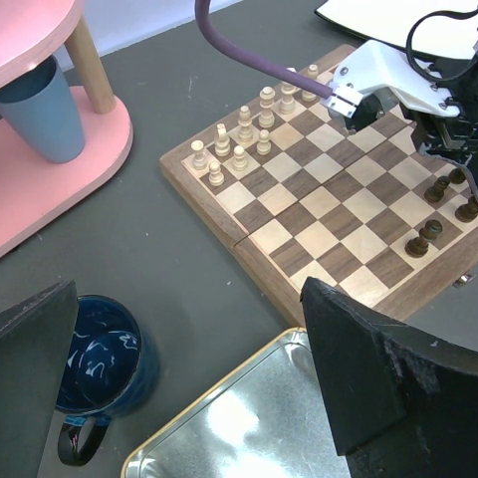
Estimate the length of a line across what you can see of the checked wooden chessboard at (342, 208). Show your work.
True span ≈ 27.8 cm
Endpoints: (252, 101), (423, 303)
Apparent span = √((423 - 252)² + (303 - 101)²) = 265 px
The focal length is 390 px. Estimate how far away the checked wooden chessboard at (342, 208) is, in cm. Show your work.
Depth = focal length · true span / apparent span = 390 · 27.8 / 265 = 40.9 cm
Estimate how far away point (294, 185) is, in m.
0.400
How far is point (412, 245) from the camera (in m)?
0.340
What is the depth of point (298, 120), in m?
0.439
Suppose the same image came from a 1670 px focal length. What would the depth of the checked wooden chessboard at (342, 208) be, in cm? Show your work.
Depth = focal length · true span / apparent span = 1670 · 27.8 / 265 = 175.2 cm
